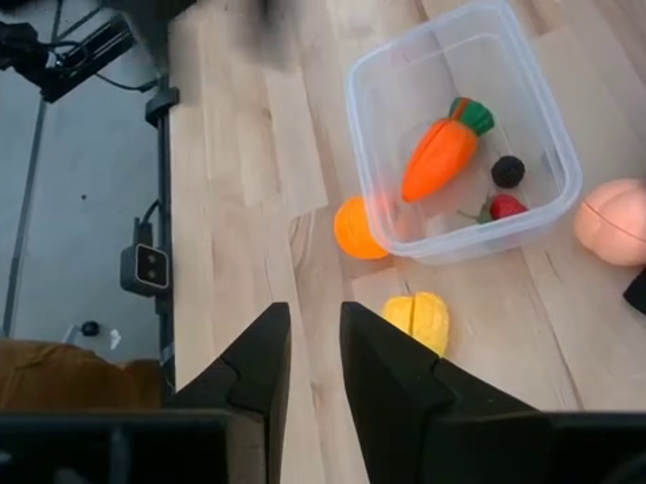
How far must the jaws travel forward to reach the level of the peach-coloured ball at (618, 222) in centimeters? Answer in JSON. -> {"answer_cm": 14.7}
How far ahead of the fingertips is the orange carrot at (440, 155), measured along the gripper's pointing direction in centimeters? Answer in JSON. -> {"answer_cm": 24.2}
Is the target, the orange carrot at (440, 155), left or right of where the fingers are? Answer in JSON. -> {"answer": "right"}
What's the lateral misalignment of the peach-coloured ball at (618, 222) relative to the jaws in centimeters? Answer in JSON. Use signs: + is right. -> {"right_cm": 18.9}
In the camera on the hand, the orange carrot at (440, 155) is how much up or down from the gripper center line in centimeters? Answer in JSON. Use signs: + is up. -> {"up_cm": 0.4}
